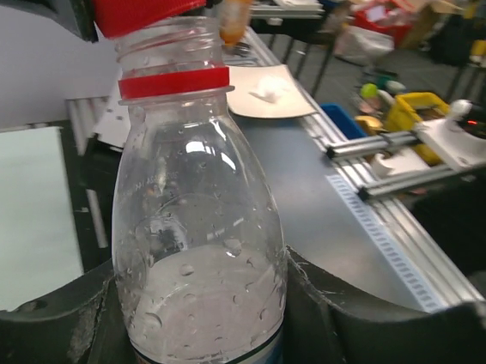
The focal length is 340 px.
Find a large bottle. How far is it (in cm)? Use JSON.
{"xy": [198, 252], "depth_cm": 8.7}
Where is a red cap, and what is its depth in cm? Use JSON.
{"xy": [120, 15], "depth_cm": 8.2}
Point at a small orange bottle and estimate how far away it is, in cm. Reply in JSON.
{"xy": [234, 13], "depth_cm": 90.7}
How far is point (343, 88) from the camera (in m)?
2.74
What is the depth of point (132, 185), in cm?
9.2
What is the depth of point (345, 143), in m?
0.76
